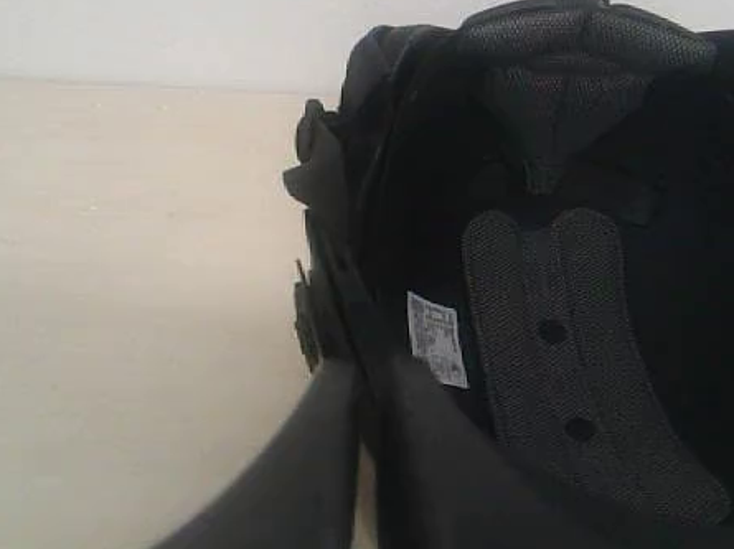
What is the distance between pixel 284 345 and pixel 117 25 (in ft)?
1.167

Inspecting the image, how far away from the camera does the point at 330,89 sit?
67.8 centimetres

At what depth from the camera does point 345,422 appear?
3.71 inches

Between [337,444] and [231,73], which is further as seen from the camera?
[231,73]

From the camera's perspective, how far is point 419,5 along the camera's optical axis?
63.5 centimetres

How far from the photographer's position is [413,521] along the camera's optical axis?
0.086 meters

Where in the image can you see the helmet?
(627, 294)

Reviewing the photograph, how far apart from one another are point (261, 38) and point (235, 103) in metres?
0.056

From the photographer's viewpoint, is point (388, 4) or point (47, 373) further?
point (388, 4)

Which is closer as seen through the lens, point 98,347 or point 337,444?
point 337,444

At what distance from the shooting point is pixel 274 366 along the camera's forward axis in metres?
0.402

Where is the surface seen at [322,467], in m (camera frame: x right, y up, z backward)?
(-0.005, -0.020, -0.084)

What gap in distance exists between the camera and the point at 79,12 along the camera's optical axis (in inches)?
24.77

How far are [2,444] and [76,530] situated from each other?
0.197ft

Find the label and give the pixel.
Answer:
(439, 338)

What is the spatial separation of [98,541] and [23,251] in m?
0.215

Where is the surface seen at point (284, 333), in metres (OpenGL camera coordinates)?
(-0.043, -0.031, -0.422)

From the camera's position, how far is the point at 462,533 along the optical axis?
0.072 meters

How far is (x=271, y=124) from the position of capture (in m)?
0.631
